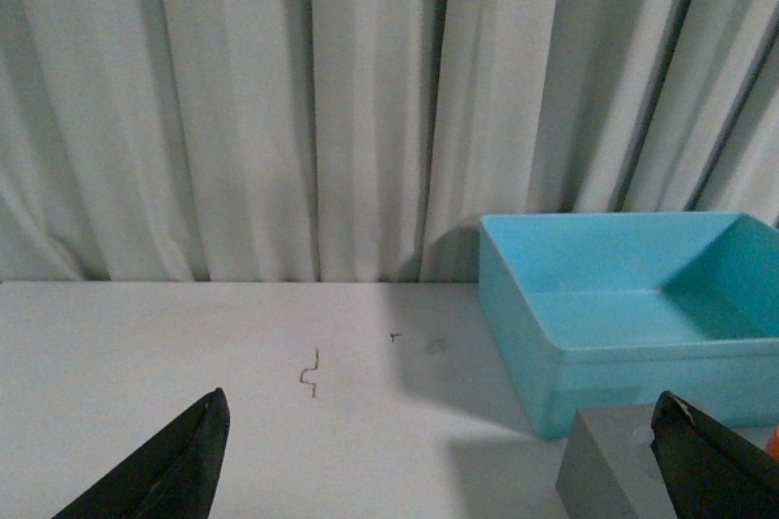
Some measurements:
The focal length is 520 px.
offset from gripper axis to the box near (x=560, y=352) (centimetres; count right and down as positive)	[11.9, 15.8]
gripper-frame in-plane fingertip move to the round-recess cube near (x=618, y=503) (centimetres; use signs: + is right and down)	[12.8, 18.8]
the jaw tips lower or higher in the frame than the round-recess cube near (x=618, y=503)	higher
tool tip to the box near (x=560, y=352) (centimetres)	29.9
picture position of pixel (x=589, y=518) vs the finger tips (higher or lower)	lower
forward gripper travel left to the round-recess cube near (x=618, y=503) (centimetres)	11.9
